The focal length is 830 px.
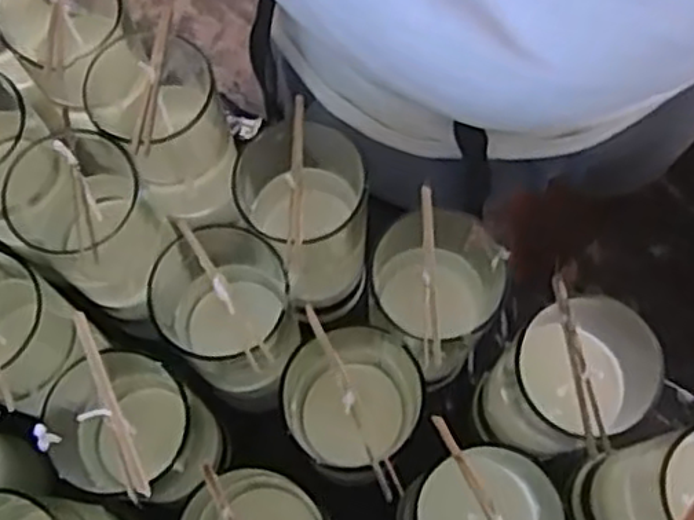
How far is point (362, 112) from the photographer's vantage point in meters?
0.565

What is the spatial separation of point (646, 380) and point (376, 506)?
21.7cm

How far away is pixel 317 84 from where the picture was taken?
0.557 metres

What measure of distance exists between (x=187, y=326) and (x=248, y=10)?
47.98 inches

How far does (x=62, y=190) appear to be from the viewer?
502 mm

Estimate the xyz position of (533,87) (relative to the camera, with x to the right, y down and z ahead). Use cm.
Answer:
(8.4, -7.8, 37.6)

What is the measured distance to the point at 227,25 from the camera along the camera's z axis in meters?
1.593

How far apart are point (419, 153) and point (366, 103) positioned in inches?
2.62

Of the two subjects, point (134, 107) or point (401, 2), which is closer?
point (401, 2)

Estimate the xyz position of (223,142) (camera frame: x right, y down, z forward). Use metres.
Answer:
(-0.075, -0.072, 0.508)

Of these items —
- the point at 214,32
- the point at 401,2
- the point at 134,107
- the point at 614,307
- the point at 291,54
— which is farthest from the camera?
the point at 214,32

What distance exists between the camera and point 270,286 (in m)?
0.501

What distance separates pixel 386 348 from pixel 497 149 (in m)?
0.177

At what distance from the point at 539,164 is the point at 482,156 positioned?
64mm

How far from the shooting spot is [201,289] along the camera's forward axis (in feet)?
1.621

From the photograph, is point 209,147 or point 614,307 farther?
point 209,147

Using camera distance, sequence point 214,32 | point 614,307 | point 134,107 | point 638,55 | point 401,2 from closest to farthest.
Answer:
1. point 401,2
2. point 638,55
3. point 614,307
4. point 134,107
5. point 214,32

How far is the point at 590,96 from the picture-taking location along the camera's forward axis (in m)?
0.390

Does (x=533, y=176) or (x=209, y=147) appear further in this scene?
(x=533, y=176)

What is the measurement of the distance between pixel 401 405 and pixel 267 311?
0.097m

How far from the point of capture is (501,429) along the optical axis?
0.469 metres

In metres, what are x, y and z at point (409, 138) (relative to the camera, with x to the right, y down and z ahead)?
(0.043, -0.084, 0.574)

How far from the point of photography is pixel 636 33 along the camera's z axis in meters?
0.344
